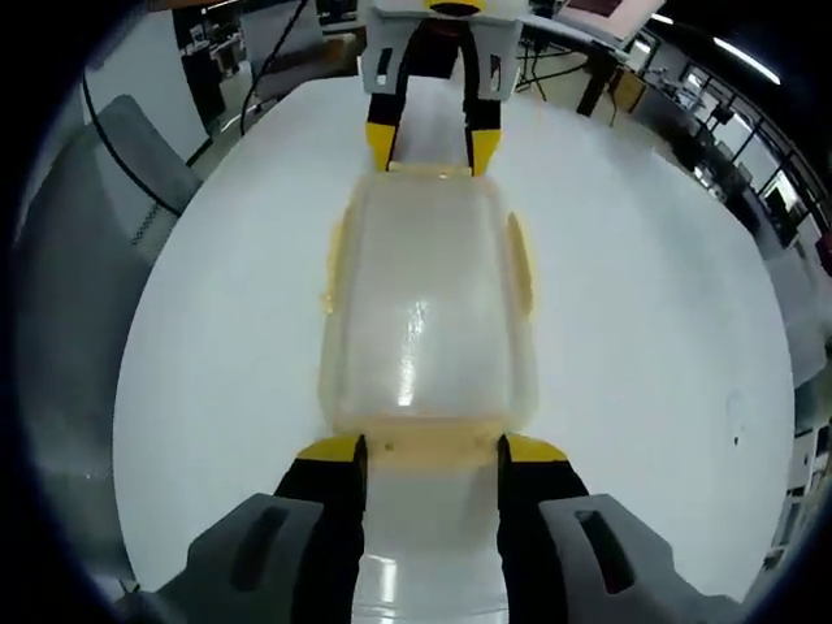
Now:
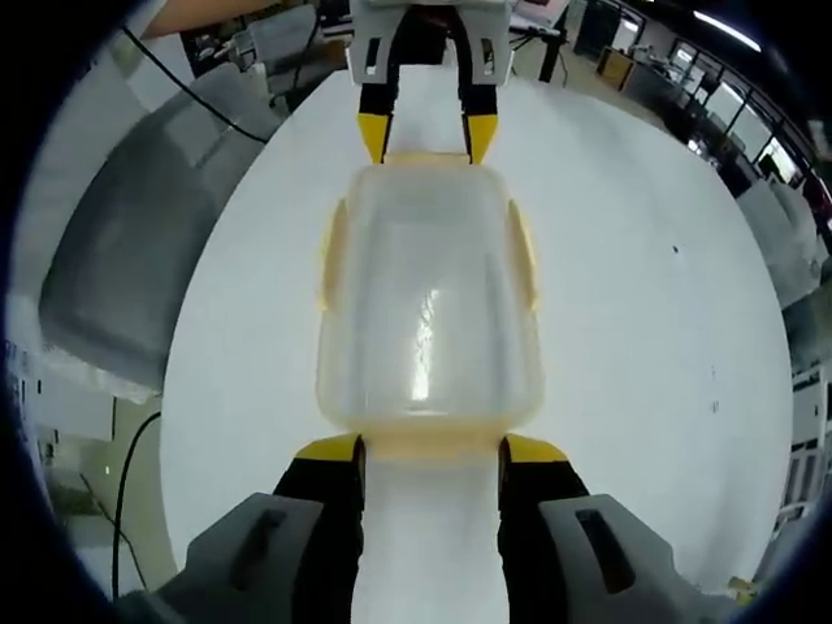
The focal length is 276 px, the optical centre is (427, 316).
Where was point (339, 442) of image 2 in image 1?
on the gripper
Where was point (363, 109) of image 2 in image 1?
moved
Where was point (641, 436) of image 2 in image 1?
out of view
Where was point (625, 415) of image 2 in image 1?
out of view
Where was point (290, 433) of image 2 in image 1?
out of view
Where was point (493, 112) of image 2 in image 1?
moved
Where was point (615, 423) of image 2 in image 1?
out of view
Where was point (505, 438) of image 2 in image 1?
on the gripper
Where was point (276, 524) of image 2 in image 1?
on the gripper
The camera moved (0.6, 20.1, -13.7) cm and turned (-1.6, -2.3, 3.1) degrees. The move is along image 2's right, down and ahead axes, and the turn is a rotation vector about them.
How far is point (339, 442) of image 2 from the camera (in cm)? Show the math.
Same point in image 1: it moves with the camera, so can't triangulate
Depth ≈ 9.7 cm
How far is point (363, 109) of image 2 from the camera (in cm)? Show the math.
Same point in image 1: it moved, so can't triangulate
Depth ≈ 14.1 cm
